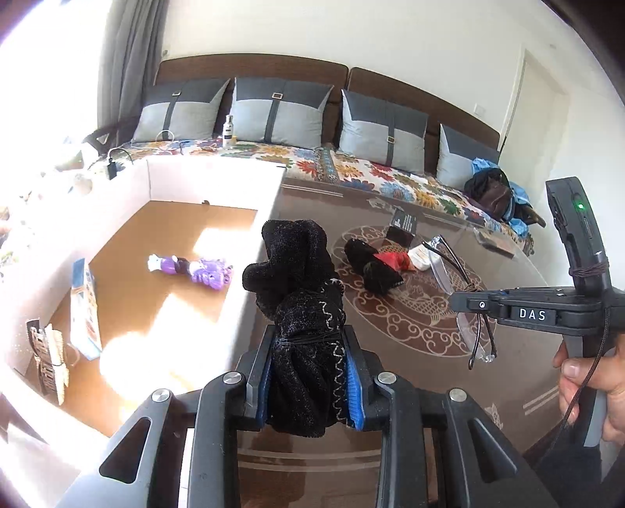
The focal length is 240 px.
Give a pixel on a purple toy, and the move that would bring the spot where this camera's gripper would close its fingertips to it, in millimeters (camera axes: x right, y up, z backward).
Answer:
(191,268), offset (-152, 39, -166)

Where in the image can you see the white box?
[250, 250]

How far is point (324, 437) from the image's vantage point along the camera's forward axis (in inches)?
7.59

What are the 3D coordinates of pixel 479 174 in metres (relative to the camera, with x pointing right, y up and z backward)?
(1.112, 0.623, -1.157)

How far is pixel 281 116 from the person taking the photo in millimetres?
1088

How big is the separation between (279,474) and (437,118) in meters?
1.844

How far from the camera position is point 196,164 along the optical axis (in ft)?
1.319

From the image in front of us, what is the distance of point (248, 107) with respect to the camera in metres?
1.069

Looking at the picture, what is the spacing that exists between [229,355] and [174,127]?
1.456m

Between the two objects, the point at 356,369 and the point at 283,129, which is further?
the point at 283,129

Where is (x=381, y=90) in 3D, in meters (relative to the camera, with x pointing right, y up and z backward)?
(0.471, 1.126, -1.135)

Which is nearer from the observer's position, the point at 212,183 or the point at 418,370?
the point at 418,370

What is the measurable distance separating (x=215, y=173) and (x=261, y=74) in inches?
47.00

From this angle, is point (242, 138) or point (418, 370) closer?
point (418, 370)

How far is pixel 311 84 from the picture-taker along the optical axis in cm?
107.5

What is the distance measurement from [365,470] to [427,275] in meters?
0.352

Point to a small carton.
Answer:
(84, 309)

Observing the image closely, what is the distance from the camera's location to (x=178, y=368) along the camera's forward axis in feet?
0.703

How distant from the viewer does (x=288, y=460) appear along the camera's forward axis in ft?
0.561

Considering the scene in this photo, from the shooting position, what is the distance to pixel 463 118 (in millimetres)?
1187
